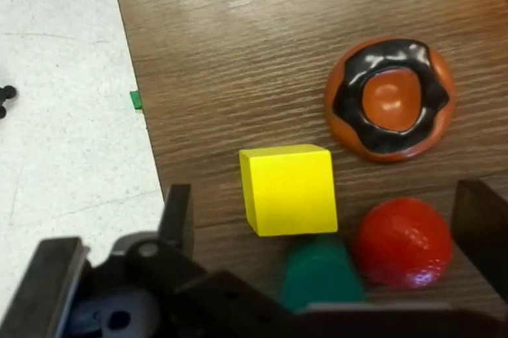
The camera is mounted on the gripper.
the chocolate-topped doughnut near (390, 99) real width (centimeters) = 5.8
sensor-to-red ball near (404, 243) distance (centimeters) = 21.7
